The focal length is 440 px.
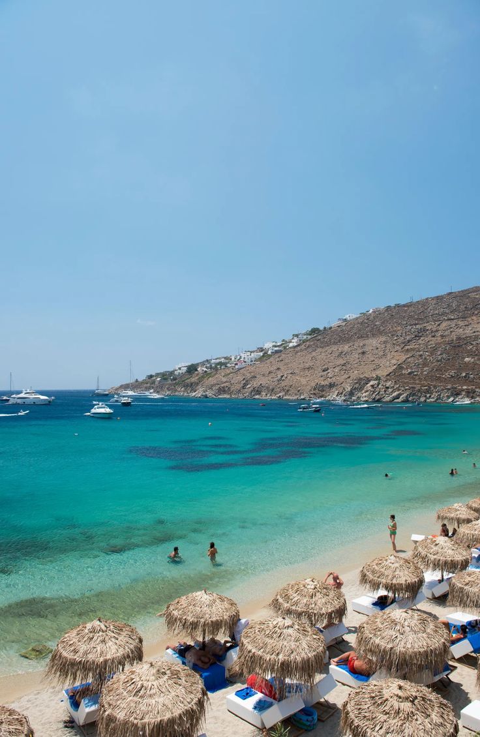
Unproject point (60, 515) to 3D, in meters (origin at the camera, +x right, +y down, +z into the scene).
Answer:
(-8.57, 7.02, 21.02)

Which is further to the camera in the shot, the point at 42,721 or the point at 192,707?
the point at 42,721

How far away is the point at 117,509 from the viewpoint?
22.1 metres

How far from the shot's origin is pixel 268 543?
17.1 m

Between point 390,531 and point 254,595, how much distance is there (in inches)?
242

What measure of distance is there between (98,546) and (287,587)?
10041mm

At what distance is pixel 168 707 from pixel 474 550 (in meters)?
11.6

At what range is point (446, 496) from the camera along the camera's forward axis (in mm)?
23922

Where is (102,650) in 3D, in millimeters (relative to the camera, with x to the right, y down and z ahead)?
(-2303, 4731, 7387)

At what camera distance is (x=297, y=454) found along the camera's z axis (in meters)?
38.2

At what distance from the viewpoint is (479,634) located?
9336 mm

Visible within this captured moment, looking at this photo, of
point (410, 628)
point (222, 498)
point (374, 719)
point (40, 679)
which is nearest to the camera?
point (374, 719)

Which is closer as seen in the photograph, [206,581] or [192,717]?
[192,717]

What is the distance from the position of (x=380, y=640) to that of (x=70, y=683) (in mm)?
5261

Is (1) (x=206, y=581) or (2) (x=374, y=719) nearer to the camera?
(2) (x=374, y=719)

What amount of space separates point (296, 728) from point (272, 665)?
4.36 feet

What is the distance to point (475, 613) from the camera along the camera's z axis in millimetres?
9852

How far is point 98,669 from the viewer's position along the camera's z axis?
7.21 m

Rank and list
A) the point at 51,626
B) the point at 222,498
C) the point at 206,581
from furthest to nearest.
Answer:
1. the point at 222,498
2. the point at 206,581
3. the point at 51,626

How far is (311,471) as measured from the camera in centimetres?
3103

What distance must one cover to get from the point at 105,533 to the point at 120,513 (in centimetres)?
280

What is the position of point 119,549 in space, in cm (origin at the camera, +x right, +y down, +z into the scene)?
(-456, 686, 1670)

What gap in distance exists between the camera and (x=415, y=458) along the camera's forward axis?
35875 millimetres
